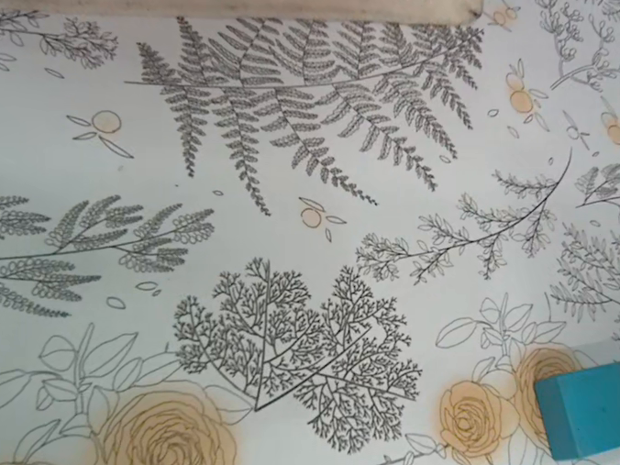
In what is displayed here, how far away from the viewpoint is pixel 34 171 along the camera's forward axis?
0.201 metres

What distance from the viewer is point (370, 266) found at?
0.742 feet

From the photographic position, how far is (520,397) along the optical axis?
0.742 ft

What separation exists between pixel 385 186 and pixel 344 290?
4.6 centimetres

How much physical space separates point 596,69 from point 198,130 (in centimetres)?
21.0

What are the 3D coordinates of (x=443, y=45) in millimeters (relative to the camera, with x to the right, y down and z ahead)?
(62, -78, 280)

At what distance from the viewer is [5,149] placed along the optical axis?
0.201 m

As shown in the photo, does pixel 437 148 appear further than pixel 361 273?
Yes

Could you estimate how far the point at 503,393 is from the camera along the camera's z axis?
0.736ft

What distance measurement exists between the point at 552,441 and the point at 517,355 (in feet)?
0.108

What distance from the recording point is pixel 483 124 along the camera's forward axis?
271 millimetres

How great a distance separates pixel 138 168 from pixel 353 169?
78 mm

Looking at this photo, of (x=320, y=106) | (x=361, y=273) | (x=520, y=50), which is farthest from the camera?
(x=520, y=50)

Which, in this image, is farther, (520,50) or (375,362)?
(520,50)

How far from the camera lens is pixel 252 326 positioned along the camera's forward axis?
204 millimetres

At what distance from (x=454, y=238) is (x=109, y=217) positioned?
127 millimetres

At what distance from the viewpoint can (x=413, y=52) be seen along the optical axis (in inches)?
10.70

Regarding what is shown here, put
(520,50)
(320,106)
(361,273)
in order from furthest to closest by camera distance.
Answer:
(520,50), (320,106), (361,273)

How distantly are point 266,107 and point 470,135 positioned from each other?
90mm

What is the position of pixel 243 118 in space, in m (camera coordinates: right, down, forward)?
(-0.022, -0.038, 0.232)

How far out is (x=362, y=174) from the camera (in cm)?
24.0

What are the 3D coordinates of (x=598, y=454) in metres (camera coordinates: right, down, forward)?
(0.106, 0.076, 0.211)

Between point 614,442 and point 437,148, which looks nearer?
point 614,442
